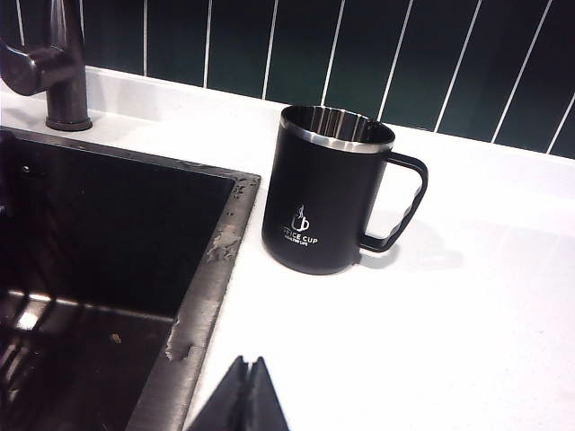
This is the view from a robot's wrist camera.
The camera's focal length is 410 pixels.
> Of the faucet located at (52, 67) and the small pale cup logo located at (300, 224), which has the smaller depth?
the small pale cup logo
